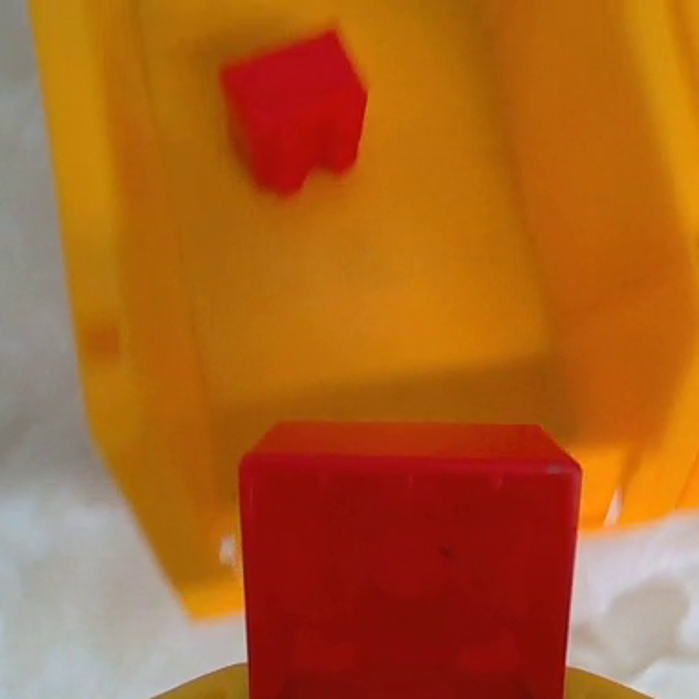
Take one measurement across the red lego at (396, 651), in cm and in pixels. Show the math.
Actual size ≈ 2.8 cm
Edge pixels: (249, 651), (564, 651)
Size in the image = 564 - 249 = 315 px
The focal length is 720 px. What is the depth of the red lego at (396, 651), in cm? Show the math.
Distance from the camera = focal length · actual size / size in the image = 720 · 2.8 / 315 = 6.4 cm
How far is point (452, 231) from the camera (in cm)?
20.9
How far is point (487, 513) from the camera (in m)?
0.062
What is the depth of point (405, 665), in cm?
6.5
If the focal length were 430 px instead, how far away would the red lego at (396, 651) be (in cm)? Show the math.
Distance from the camera = focal length · actual size / size in the image = 430 · 2.8 / 315 = 3.8 cm
